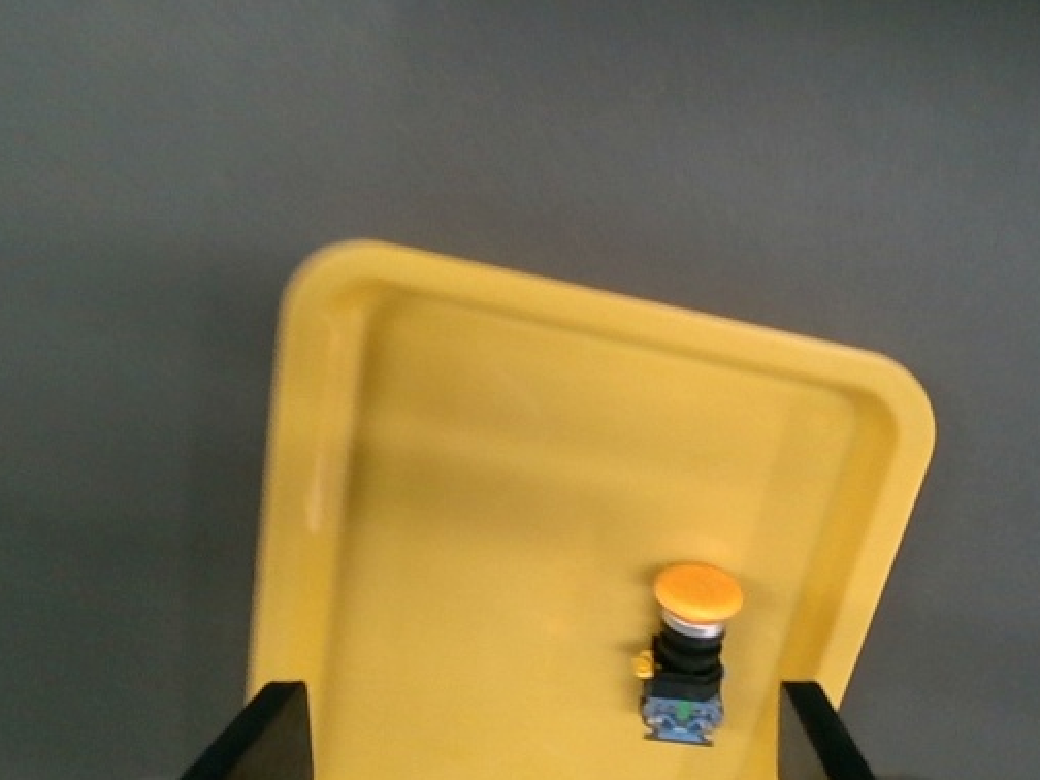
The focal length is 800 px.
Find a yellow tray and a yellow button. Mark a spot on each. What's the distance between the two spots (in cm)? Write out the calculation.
Yellow tray: at (500, 444), depth ≈ 35.5 cm
Yellow button: at (696, 591), depth ≈ 34.6 cm
Difference in the image plane ≈ 10.6 cm
Depth difference = 35.5 - 34.6 = 0.9 cm
Total distance = √(difference in the image plane² + depth difference²) = √(10.6² + 0.9²) = 10.6 cm
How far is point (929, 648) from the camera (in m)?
0.371
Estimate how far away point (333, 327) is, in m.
0.328
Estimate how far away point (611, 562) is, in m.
0.369
